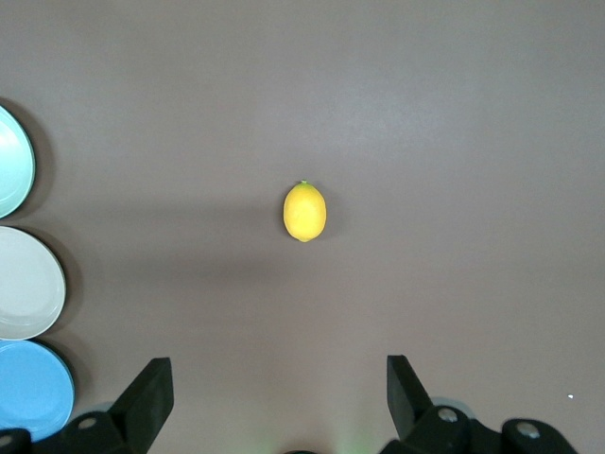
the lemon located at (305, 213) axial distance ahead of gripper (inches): 13.9
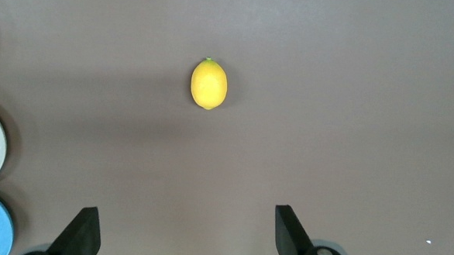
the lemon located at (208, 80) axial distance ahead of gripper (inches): 13.4
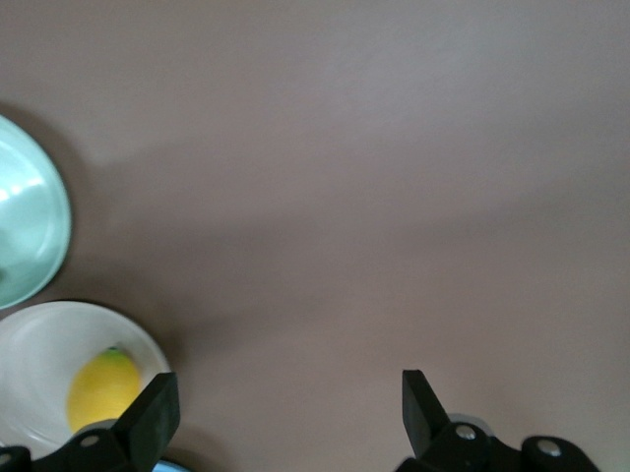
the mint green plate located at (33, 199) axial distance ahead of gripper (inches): 7.1
